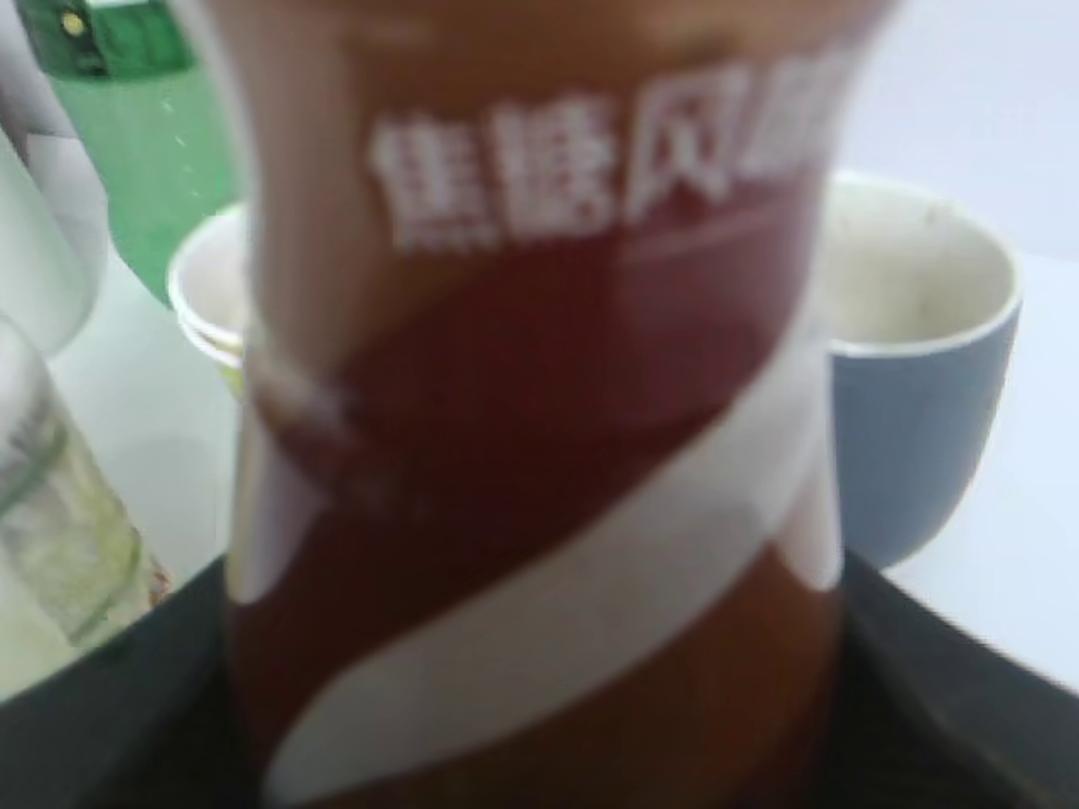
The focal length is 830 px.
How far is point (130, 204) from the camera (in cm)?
29.6
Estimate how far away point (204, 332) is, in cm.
17.6
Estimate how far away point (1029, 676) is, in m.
0.072
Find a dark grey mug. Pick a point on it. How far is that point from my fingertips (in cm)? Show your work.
Where the fingertips would meet: pixel (535, 547), depth ≈ 12.1 cm
Dark grey mug: pixel (923, 290), depth ≈ 20.8 cm
Ahead = object depth - fingertip depth = 20.8 - 12.1 = 8.7 cm
Right of the fingertips ≈ 9.6 cm
Down from the fingertips ≈ -4.6 cm
Distance = √(ahead² + right² + down²) = √(8.7² + 9.6² + (-4.6)²) = 13.7 cm
